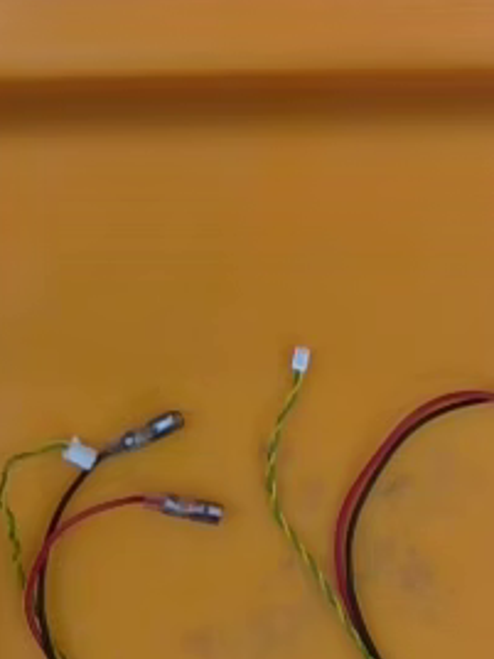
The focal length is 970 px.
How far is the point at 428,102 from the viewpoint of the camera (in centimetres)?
24.6

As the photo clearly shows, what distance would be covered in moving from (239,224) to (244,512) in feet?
0.269

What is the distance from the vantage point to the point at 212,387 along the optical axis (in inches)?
10.55

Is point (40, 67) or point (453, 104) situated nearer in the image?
point (40, 67)

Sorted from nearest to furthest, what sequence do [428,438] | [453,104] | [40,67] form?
[40,67]
[453,104]
[428,438]

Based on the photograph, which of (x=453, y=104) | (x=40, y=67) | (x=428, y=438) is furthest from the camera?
(x=428, y=438)

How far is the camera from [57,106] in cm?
25.0

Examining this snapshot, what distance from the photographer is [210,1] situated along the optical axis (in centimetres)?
18.2

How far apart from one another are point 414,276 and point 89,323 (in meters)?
0.088

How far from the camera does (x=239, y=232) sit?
25.7 centimetres

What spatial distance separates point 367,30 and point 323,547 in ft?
0.504

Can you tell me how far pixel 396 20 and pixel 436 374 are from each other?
0.112 meters

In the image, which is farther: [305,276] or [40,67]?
[305,276]

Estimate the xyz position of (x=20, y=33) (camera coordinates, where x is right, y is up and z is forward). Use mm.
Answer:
(-43, 56, 185)

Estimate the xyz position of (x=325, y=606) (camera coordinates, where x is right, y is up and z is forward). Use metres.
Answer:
(0.023, -0.080, 0.284)

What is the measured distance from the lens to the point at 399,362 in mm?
264

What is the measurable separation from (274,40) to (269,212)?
76 mm

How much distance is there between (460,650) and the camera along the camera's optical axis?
0.940 ft

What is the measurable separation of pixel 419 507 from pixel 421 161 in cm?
9.8

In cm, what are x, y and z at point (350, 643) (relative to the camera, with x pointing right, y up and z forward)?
(3.1, -9.2, 28.7)

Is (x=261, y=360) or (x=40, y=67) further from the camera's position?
(x=261, y=360)

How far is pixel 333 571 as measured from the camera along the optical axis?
281 mm

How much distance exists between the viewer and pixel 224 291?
26.1cm
